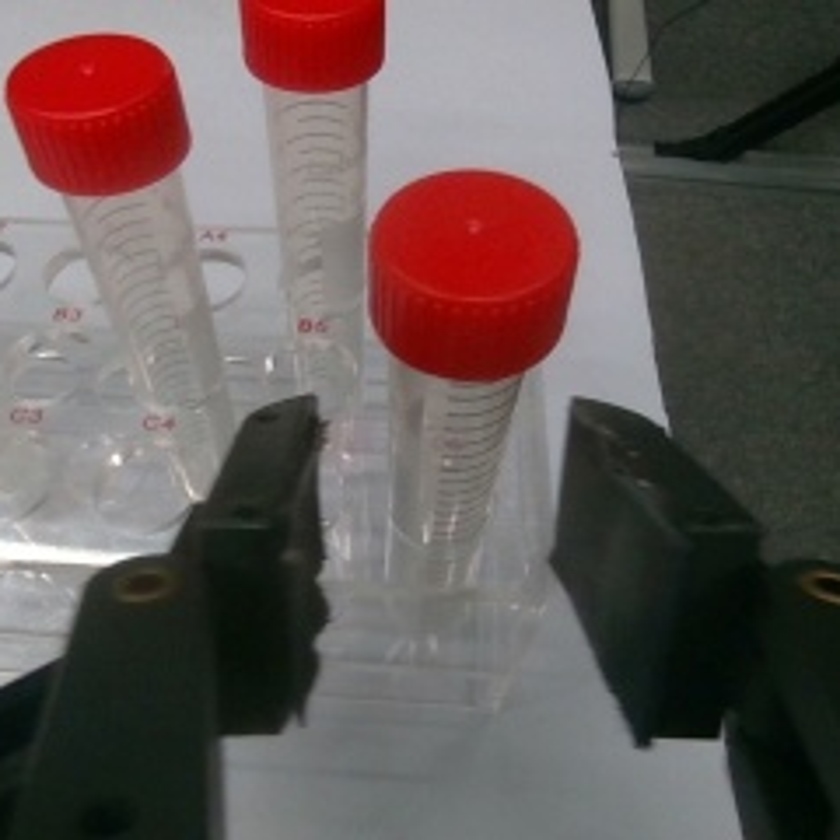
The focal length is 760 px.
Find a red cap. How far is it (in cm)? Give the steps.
Location: (474, 250)
Edge pixels: (472, 173), (472, 379)
Size in the image = 379 - 173 = 206 px
True size ~ 2.1 cm
Depth = focal length * true size / size in the image = 760 * 2.1 / 206 = 7.7 cm
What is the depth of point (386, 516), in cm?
12.6
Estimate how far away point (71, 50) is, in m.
0.09
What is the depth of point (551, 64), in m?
0.32
